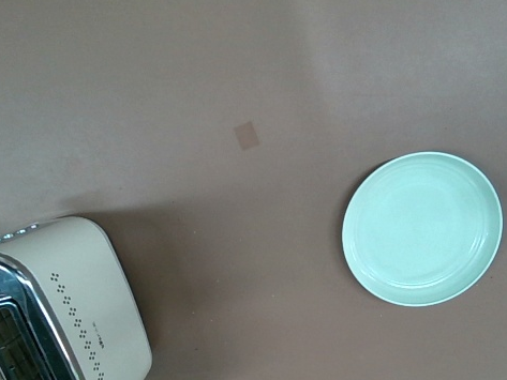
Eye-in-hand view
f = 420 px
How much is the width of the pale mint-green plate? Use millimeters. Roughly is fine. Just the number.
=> 198
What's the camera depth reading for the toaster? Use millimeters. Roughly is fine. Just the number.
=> 386
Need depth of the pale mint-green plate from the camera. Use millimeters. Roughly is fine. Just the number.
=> 532
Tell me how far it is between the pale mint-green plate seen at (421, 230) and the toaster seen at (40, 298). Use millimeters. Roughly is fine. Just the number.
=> 436
